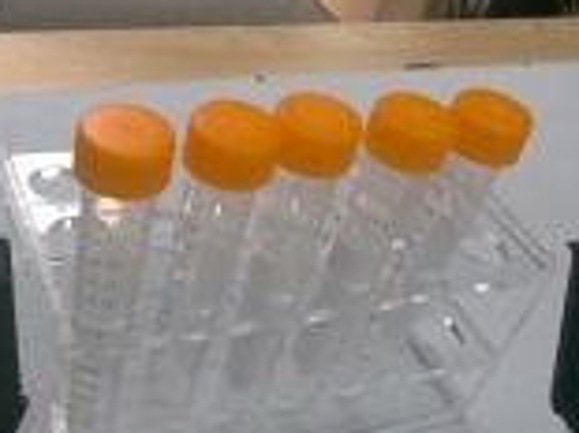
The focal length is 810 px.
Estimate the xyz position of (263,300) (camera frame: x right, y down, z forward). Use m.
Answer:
(-0.007, 0.022, 0.214)

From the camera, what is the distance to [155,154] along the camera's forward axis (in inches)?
6.52

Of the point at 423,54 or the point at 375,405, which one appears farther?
the point at 423,54

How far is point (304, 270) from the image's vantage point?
215 mm

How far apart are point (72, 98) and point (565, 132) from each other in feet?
0.934

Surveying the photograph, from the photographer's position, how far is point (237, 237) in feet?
0.630

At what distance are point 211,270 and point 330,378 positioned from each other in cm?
6.3

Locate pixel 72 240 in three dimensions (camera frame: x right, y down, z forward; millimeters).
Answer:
(-59, 7, 215)

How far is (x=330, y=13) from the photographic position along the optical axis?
7.840 ft

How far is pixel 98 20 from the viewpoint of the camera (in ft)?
6.578

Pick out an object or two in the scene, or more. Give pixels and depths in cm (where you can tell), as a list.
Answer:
- tubes (274, 207): 20.0 cm
- clear rack (461, 337)

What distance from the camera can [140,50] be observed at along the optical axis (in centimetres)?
50.0

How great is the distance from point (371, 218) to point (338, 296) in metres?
0.025

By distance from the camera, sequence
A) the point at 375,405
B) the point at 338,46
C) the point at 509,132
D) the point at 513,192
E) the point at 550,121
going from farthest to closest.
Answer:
the point at 338,46 → the point at 550,121 → the point at 513,192 → the point at 375,405 → the point at 509,132

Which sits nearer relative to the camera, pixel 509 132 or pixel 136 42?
pixel 509 132

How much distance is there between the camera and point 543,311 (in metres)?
0.356

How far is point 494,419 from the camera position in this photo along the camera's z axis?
297mm

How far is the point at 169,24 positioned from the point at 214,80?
5.593ft
